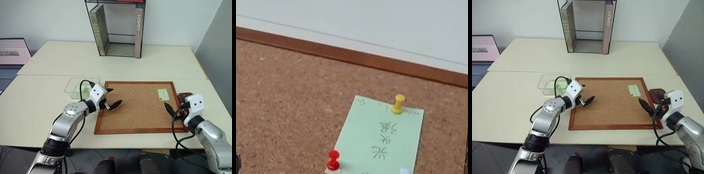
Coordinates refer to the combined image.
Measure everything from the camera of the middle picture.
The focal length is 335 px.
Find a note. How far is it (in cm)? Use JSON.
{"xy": [380, 142], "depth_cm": 21.6}
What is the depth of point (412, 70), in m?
0.27
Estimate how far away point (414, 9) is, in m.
0.38
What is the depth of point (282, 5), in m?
0.39
